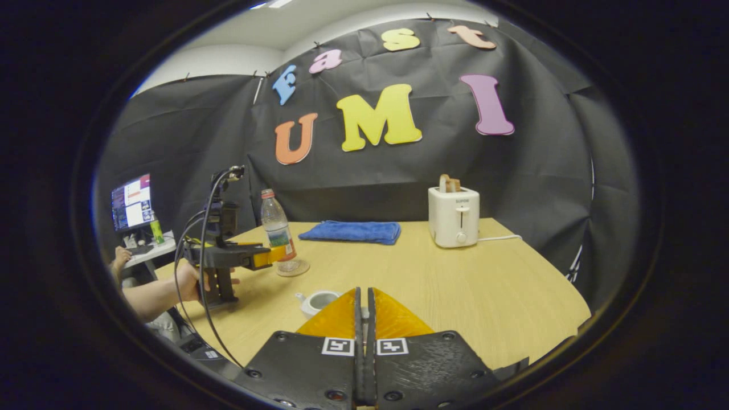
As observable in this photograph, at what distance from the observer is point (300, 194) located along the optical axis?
103.9 cm

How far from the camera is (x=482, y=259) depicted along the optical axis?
1.315 ft

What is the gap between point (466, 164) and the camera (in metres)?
0.621

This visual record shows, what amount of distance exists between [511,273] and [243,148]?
172.1 cm

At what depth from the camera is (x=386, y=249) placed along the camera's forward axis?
22.15 inches

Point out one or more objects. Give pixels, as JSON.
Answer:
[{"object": "white teapot", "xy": [316, 300]}]

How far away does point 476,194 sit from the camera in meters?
0.438

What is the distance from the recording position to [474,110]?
19.93 inches

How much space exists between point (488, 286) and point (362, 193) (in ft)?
2.295

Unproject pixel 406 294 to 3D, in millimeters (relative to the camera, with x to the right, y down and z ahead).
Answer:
(86, 155, 331)

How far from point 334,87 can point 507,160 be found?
0.932 m

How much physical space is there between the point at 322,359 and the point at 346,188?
0.881 meters

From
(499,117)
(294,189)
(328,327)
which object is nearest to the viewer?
(328,327)

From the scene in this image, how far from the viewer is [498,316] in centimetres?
20.2

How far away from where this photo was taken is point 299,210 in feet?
3.572

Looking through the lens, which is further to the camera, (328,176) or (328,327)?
(328,176)

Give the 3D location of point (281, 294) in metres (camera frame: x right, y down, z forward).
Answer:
(-0.178, 0.177, 0.356)

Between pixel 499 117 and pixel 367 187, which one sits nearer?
pixel 499 117
